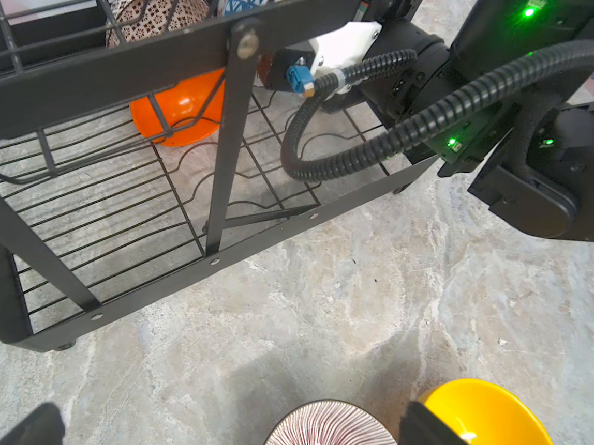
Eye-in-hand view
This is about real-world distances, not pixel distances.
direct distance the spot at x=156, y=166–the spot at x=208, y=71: 262 millimetres.
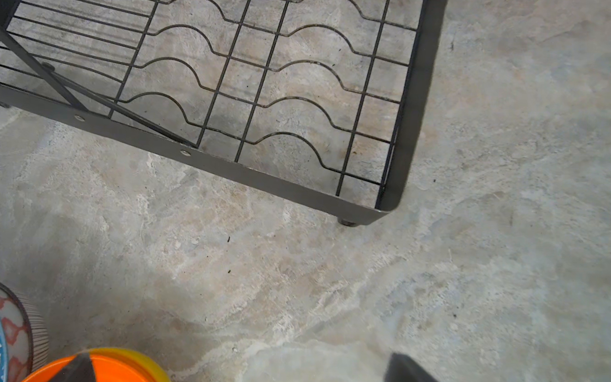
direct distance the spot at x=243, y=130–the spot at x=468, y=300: 233 millimetres.
